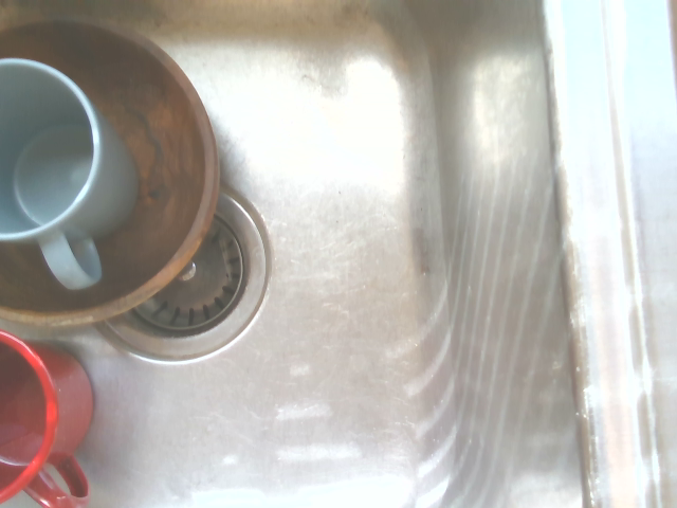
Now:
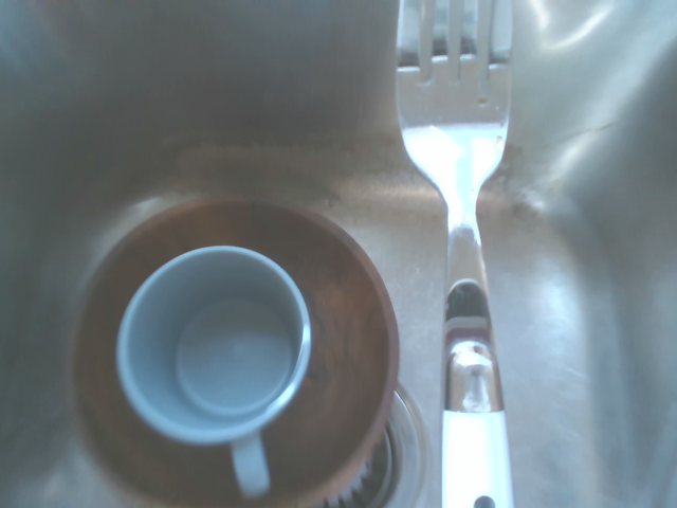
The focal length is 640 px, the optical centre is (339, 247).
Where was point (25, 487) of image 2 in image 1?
out of view
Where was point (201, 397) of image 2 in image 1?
[39, 222]
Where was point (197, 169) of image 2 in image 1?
[23, 4]
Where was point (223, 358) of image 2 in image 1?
[58, 184]
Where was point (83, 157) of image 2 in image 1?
out of view
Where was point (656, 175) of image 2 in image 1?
out of view
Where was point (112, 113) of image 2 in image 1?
out of view
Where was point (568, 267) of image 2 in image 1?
[401, 64]
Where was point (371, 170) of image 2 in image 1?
out of view
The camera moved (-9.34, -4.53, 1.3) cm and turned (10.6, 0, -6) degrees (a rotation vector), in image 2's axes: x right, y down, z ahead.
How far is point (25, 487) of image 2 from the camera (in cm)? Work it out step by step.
In image 1: out of view, so can't triangulate
Depth by eye ≈ 34.8 cm
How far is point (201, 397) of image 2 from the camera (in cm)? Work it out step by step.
In image 1: (39, 222)
Lens distortion: small
With the camera's turn undone = (39, 222) rotated by (-10.6, 0, 6) degrees = (35, 309)
Shift in x = 35 − 201 = -166 px
Pixels from centre = 35 − 339 = -304 px
Depth = (focal length × move right − pixels from centre × move ahead) / shift = (640 × (-9.34) − (-304) × 1.3) / (-166) = (-5977.6 − (-395.2)) / (-166) = -5582.4 / (-166) = 33.6 cm
